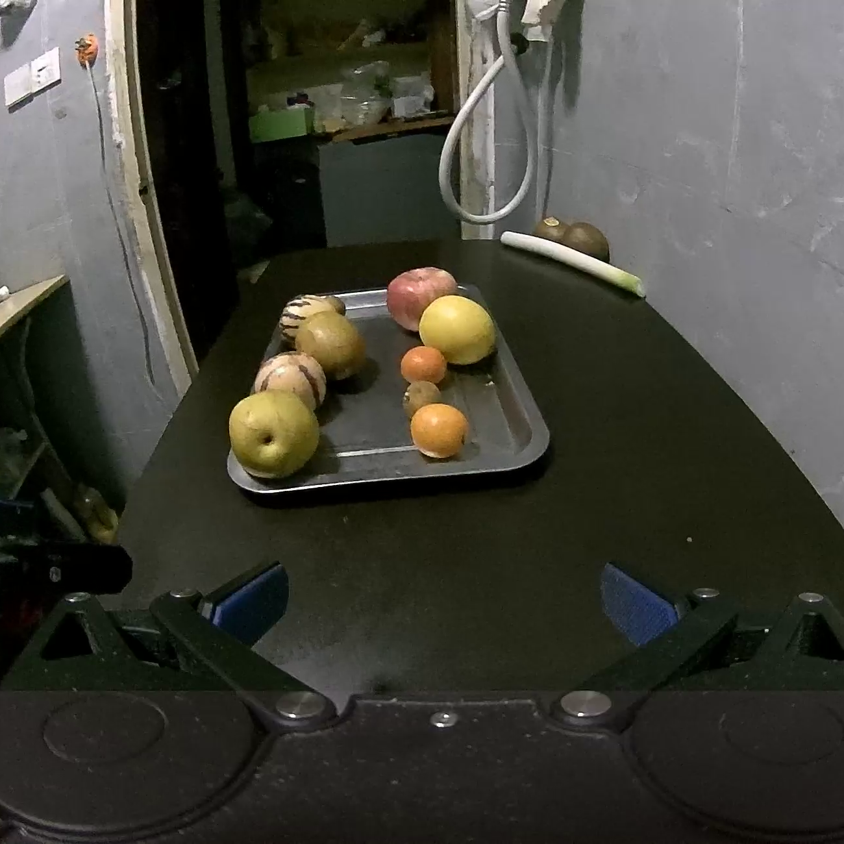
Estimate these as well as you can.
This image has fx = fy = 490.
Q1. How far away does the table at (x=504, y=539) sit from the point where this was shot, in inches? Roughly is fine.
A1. 10in

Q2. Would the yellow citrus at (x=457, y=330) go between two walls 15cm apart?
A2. yes

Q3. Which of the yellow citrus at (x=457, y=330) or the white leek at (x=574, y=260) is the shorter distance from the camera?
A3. the yellow citrus

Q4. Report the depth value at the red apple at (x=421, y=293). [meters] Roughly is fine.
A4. 0.41m

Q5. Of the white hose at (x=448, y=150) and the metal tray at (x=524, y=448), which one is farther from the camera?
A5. the white hose

